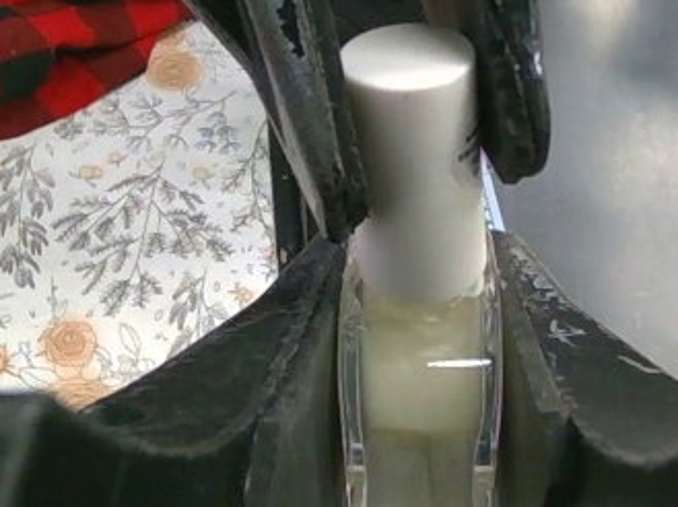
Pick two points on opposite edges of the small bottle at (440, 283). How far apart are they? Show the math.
True size ≈ 1.9 cm
Endpoints: (345, 283), (493, 283)
Apparent size = 493 − 345 = 148 px
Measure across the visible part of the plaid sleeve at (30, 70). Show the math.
True size ≈ 7.9 cm
Endpoints: (7, 3), (48, 122)
Apparent size = √((48 − 7)² + (122 − 3)²) = 126 px
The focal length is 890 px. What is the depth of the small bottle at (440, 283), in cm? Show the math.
Depth = focal length × true size / apparent size = 890 × 1.9 / 148 = 11.4 cm
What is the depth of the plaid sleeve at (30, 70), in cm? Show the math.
Depth = focal length × true size / apparent size = 890 × 7.9 / 126 = 55.8 cm
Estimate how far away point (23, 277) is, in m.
0.50
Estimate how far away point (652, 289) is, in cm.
59.1
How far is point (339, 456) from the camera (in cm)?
12.1
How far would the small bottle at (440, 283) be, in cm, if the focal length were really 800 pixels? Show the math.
Depth = focal length × true size / apparent size = 800 × 1.9 / 148 = 10.3 cm
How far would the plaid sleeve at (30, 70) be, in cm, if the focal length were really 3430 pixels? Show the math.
Depth = focal length × true size / apparent size = 3430 × 7.9 / 126 = 215.1 cm
